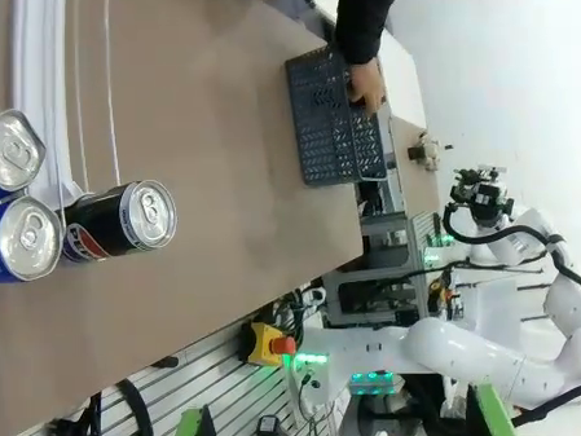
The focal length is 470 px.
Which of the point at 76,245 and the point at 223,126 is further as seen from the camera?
the point at 223,126

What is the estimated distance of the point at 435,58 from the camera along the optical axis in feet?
13.55

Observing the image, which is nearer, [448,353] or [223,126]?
[223,126]

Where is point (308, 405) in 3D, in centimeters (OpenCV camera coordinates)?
(4.0, 45.6, 107.5)

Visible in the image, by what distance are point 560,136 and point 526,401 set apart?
3572 mm

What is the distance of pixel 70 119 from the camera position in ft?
1.53

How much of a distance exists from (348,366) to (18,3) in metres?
0.95

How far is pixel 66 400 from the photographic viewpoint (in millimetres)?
405

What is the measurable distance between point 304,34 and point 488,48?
11.360 ft

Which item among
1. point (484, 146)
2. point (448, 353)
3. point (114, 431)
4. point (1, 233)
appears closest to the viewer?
point (1, 233)

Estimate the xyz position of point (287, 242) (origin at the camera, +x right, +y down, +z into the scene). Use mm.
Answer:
(-5, 46, 882)

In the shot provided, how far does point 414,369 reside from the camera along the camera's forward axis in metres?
0.96

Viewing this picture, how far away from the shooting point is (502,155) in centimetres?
392.4

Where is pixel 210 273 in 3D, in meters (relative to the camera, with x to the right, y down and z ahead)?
(-0.115, 0.078, 0.657)

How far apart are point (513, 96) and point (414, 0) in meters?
1.34

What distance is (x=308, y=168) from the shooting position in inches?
38.41

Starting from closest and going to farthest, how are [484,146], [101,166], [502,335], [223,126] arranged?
1. [101,166]
2. [223,126]
3. [502,335]
4. [484,146]

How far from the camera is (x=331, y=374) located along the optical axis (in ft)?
3.45

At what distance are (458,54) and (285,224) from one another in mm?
3835

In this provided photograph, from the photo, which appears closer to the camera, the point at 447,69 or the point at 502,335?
the point at 502,335

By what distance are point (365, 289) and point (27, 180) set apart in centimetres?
307.2

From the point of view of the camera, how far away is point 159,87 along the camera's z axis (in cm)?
61.3

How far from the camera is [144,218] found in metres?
0.35
